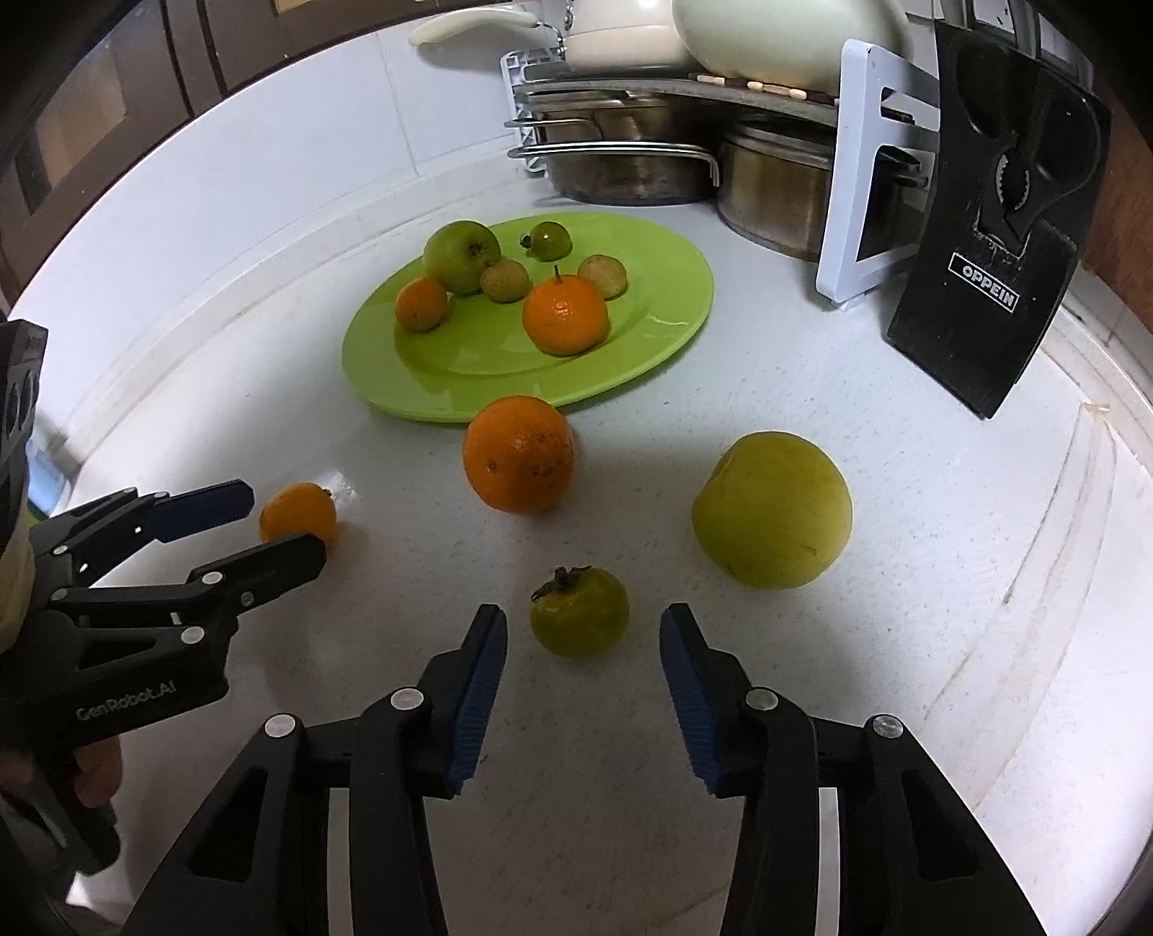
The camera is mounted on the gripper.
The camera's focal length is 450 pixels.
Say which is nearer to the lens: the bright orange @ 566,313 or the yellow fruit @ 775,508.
The yellow fruit.

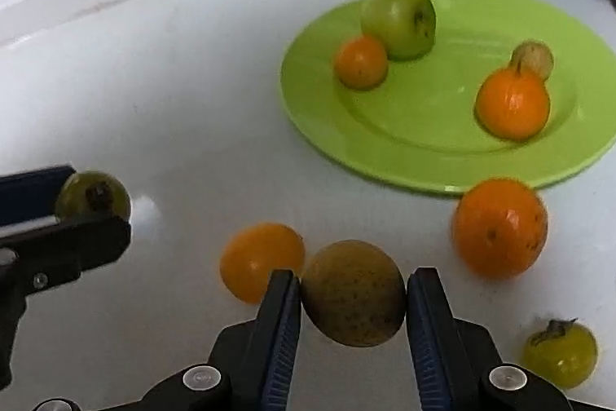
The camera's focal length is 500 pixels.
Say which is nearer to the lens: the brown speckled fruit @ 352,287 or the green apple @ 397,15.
The brown speckled fruit.

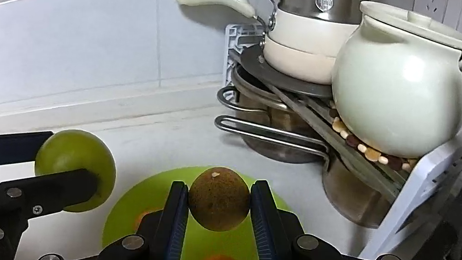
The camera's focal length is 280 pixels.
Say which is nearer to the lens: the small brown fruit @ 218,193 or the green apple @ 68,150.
The small brown fruit.

